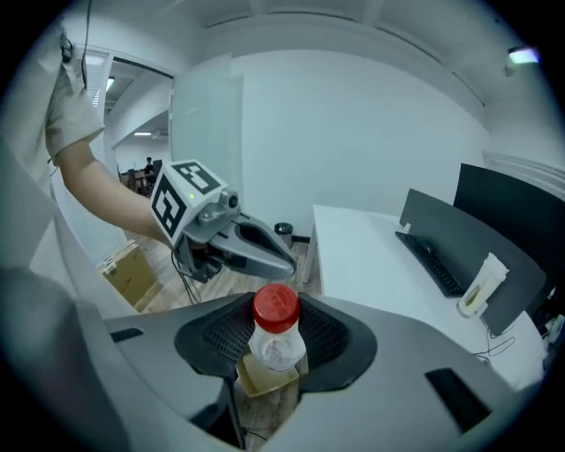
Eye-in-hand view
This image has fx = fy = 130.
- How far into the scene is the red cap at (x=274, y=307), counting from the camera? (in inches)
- 3.4 in
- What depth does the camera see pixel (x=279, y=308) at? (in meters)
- 0.086 m
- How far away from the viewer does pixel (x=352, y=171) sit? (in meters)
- 1.404 m
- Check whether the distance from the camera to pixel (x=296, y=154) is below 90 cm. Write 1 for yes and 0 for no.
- 0
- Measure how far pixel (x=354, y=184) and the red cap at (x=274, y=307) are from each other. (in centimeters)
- 173.3 cm
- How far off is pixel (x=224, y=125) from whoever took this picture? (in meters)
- 1.325 m
